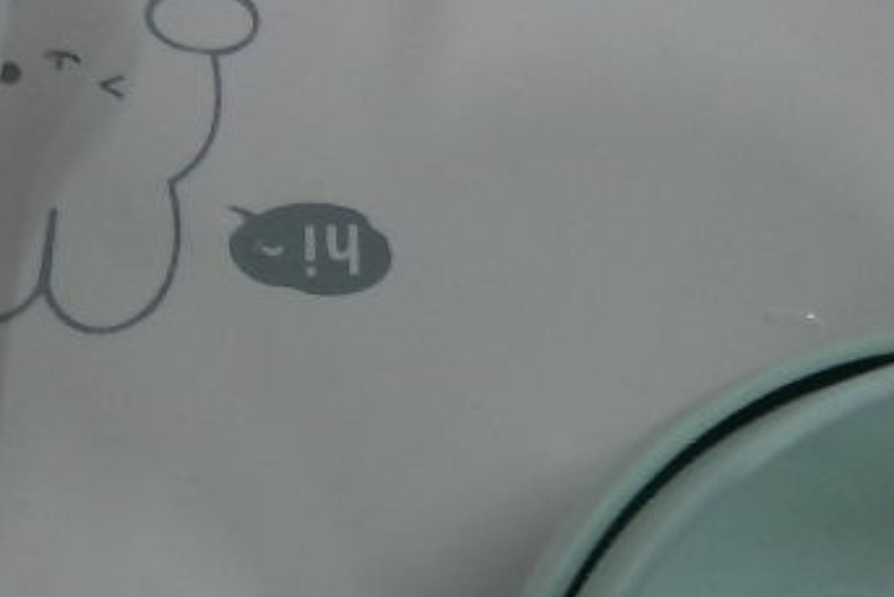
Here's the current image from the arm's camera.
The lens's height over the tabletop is 22 cm.
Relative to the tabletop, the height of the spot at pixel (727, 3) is 0 cm.
